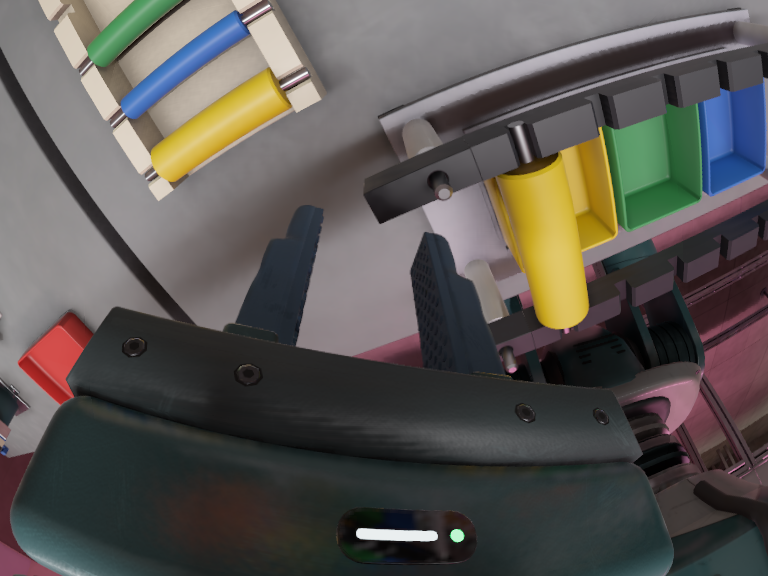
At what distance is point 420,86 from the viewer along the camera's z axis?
24.1cm

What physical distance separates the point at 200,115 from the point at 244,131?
0.109 ft

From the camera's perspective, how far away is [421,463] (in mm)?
55

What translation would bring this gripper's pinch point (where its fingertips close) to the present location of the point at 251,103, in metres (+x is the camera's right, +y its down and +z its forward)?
(-0.075, -0.095, 0.055)

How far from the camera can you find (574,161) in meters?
0.256

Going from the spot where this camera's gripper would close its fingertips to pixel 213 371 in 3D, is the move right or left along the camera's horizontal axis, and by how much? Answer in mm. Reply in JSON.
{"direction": "left", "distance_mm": 21}

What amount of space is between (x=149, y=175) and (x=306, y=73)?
0.141 metres

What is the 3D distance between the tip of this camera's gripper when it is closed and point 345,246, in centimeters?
16.9

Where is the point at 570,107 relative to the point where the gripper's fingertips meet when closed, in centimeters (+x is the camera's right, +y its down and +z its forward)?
(9.4, -6.7, 0.1)

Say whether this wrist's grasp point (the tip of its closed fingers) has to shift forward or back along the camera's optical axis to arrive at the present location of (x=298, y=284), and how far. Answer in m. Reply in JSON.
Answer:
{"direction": "back", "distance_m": 0.050}

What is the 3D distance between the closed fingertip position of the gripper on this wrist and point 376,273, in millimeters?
183

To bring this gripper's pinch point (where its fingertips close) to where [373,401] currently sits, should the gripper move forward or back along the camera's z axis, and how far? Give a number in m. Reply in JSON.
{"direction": "back", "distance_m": 0.091}

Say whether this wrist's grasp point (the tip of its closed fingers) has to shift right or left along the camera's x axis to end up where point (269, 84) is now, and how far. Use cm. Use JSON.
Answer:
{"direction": "left", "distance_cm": 6.3}

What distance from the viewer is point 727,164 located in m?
0.231

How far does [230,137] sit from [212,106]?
0.025 m

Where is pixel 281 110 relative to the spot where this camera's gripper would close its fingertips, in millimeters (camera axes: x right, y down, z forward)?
(-59, -93, 67)

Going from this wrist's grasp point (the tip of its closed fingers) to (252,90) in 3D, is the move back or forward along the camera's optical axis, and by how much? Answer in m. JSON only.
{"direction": "forward", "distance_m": 0.052}

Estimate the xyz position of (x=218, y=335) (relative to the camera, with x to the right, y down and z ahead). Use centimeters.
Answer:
(-2.9, 0.8, 6.2)

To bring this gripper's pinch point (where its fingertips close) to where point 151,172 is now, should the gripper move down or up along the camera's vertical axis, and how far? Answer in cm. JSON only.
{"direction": "up", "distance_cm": 6.7}

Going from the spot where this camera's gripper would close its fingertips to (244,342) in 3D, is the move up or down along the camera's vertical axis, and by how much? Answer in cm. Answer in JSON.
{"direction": "down", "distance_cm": 2.8}
